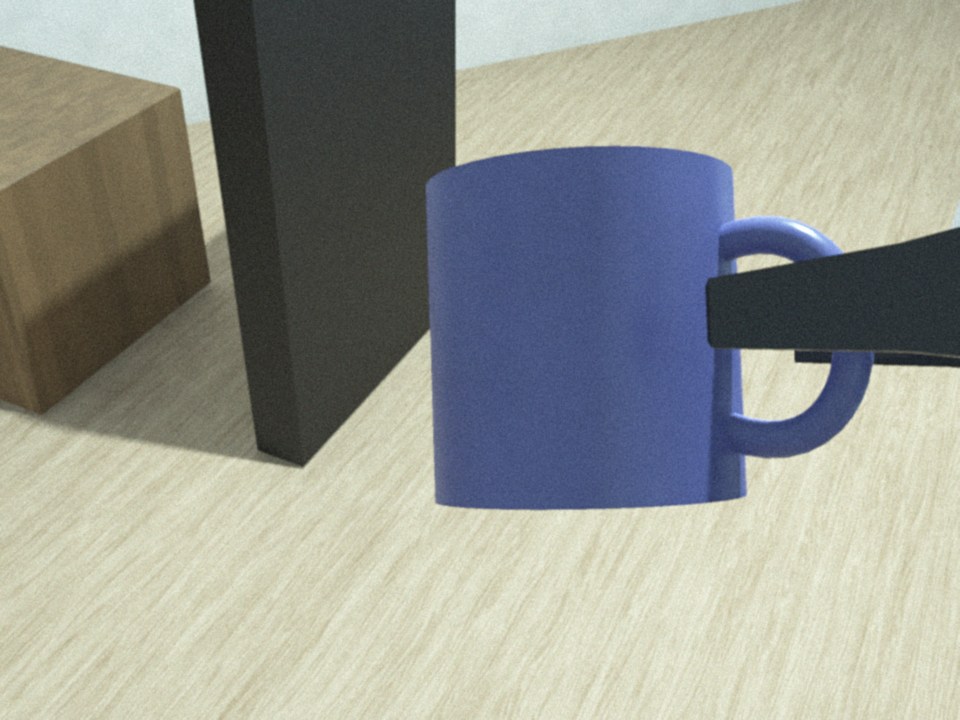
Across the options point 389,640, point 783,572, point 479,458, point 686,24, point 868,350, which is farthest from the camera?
point 686,24

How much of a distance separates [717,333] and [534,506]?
0.064 meters

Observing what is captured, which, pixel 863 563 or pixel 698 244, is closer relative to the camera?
pixel 698 244

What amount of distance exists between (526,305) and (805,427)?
0.250 feet

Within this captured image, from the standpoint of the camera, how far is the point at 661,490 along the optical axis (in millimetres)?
271

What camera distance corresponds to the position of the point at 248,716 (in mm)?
1208

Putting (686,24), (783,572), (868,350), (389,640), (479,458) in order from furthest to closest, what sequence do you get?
(686,24), (783,572), (389,640), (479,458), (868,350)

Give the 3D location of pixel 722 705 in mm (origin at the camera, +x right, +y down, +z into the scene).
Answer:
(272, 388, 1229)

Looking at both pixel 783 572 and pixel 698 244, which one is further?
pixel 783 572

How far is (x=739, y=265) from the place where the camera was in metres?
1.974

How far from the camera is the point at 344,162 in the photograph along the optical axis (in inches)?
54.90

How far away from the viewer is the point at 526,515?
1462 mm

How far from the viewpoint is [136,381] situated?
1.679 meters

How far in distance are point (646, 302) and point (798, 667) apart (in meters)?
1.116

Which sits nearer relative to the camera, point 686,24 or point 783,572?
point 783,572

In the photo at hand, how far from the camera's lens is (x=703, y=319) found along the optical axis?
0.921ft

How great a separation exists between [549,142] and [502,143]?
10.2cm

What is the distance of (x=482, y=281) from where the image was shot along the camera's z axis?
11.10 inches

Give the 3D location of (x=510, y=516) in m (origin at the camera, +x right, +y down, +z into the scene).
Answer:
(0.041, 0.209, 1.460)

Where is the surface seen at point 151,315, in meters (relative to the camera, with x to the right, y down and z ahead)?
(-0.532, -0.072, 1.773)

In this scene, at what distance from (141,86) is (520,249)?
1.550 meters

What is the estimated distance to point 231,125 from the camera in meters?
1.238

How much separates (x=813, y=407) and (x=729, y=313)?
0.048 m
